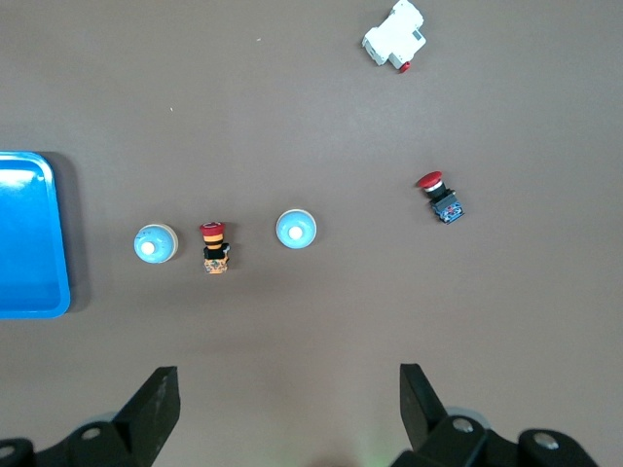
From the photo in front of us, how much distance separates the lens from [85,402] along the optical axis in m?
0.668

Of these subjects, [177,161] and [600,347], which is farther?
[600,347]

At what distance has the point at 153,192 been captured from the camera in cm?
59.4

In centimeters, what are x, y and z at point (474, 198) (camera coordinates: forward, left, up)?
(60.0, -25.7, 5.8)

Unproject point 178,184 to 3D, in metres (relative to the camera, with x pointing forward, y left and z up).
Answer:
(0.593, 0.213, 0.080)

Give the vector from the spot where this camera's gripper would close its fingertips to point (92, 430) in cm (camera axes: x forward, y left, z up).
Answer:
(-6.0, 5.1, 0.5)

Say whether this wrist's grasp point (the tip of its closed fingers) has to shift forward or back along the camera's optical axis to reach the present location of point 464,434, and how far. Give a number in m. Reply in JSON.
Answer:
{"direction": "back", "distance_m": 0.064}

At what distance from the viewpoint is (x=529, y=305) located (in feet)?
2.090

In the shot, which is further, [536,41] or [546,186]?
[546,186]

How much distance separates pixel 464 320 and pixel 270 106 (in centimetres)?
47.7

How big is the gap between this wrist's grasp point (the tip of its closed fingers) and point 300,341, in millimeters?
500

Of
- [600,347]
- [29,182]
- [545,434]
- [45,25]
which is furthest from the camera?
[600,347]

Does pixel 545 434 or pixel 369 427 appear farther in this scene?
pixel 369 427

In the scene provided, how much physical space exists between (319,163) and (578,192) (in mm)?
418

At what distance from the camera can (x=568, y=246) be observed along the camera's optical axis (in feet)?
2.023

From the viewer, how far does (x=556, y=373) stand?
66.3 cm

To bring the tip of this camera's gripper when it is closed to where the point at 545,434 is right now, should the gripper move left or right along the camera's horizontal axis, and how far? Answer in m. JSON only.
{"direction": "right", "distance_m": 0.071}

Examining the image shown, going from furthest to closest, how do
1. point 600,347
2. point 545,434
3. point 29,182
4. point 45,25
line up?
point 600,347 → point 29,182 → point 45,25 → point 545,434

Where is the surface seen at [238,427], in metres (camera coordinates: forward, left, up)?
(0.680, 0.138, -0.350)

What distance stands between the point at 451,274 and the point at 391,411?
0.271 metres

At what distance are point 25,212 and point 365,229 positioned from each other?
54.5cm

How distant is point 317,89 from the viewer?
0.566 m

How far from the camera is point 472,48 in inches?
21.85

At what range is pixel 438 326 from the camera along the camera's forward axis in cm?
64.4

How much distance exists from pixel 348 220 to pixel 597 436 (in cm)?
61.7

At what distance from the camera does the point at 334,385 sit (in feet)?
2.181

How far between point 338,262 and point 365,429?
0.322 metres
